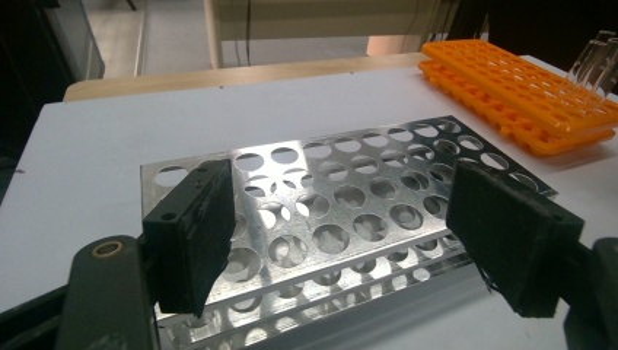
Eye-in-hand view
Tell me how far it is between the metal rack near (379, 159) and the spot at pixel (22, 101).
137.6 cm

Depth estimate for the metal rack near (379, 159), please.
21.2 cm

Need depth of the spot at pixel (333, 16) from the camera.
150.5 cm

